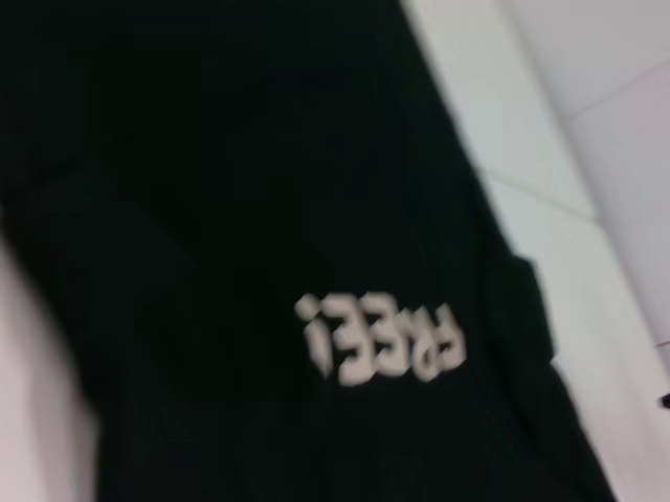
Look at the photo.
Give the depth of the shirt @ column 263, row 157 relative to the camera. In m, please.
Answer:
0.390
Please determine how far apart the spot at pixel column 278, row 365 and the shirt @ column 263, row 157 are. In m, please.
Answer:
0.133
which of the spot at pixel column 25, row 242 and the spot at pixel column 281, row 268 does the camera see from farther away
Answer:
spot at pixel column 281, row 268
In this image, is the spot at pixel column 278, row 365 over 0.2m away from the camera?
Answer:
yes
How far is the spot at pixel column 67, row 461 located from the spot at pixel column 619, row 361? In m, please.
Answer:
0.646
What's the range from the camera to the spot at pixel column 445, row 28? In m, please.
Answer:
0.741
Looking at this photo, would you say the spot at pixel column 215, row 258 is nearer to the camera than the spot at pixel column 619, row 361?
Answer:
yes
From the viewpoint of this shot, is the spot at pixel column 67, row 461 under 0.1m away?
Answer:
no
